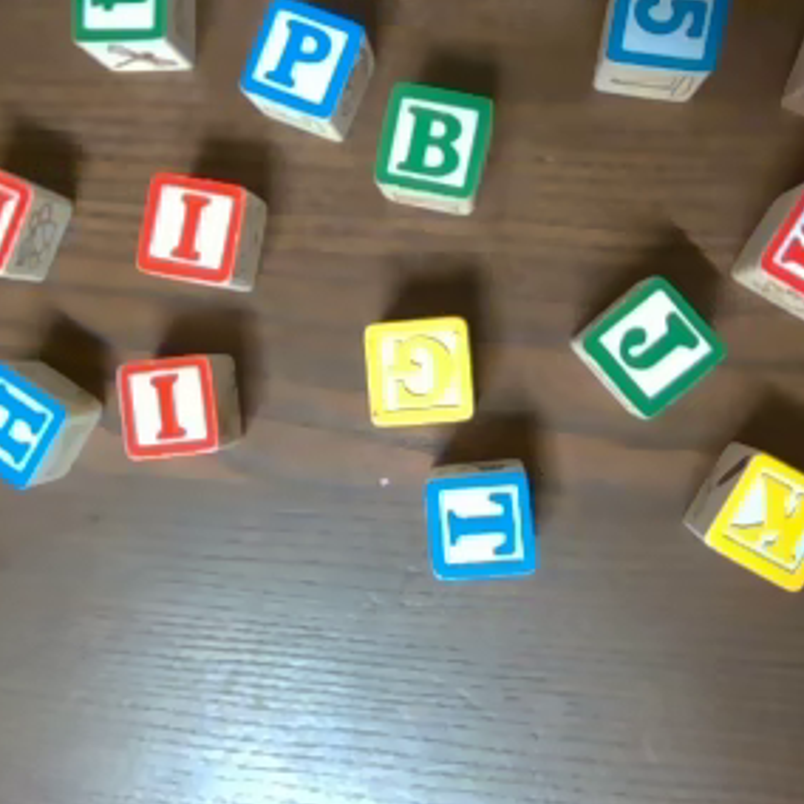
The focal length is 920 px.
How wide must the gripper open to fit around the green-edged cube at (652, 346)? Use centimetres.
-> 3.1 cm
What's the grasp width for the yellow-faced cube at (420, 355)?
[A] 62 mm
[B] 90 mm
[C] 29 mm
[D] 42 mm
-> [C]
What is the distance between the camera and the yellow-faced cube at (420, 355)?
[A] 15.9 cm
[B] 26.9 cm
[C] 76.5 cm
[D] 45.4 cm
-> [B]
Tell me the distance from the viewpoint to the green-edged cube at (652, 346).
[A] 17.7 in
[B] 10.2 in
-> [B]
